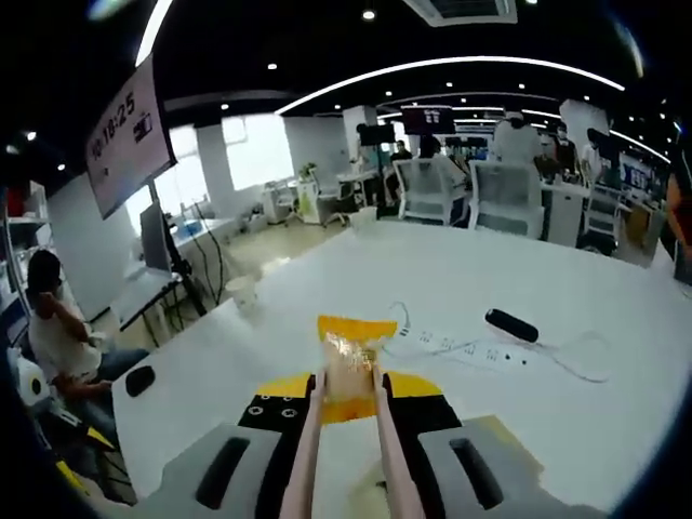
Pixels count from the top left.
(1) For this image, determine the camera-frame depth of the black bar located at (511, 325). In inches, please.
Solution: 13.4 in
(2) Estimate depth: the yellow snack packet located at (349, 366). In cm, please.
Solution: 12.5 cm
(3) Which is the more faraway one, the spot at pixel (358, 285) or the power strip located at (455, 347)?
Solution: The spot at pixel (358, 285)
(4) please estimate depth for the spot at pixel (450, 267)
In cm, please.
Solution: 58.6 cm
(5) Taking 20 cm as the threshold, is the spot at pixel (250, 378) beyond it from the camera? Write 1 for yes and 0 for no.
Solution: 1
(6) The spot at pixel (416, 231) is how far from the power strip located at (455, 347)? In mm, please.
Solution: 586 mm
